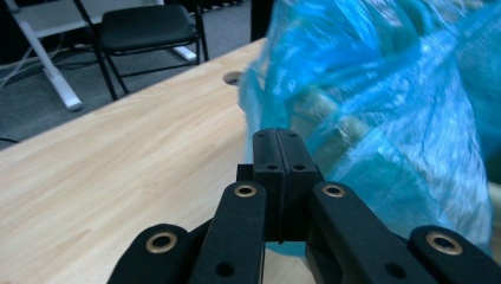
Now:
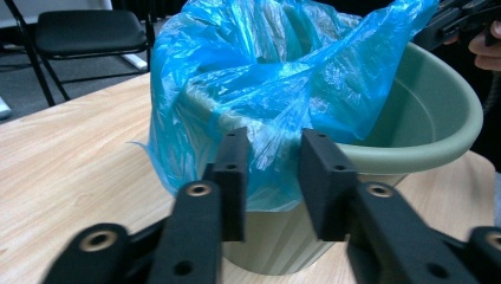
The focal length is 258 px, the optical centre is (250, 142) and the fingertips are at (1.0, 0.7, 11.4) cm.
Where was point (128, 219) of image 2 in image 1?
[189, 209]
